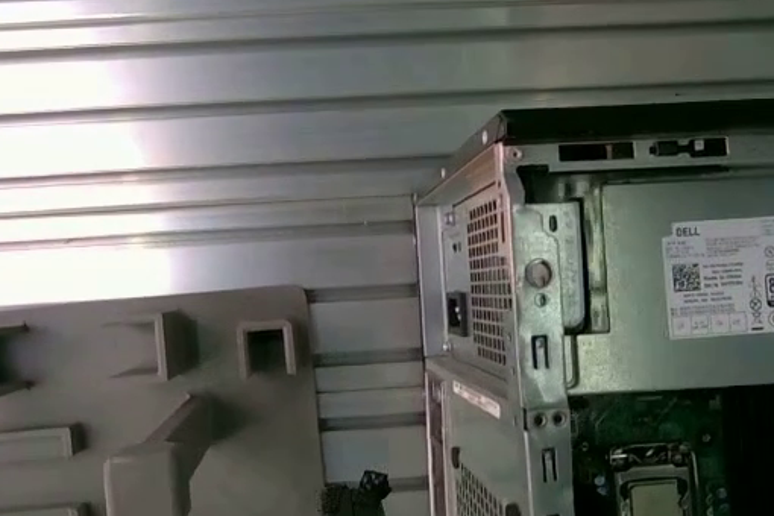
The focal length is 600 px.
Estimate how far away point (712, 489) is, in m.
0.356
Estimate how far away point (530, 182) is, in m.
0.208
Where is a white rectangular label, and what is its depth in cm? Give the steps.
Location: (732, 269)
Edges: (731, 220), (738, 334)
Size in pixels = sqrt((738 - 731)^2 + (334 - 220)^2) = 114 px
Physical size ≈ 4.2 cm
Distance from the camera = focal length * physical size / size in pixels = 600 * 4.2 / 114 = 22.1 cm
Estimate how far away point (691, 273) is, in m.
0.218
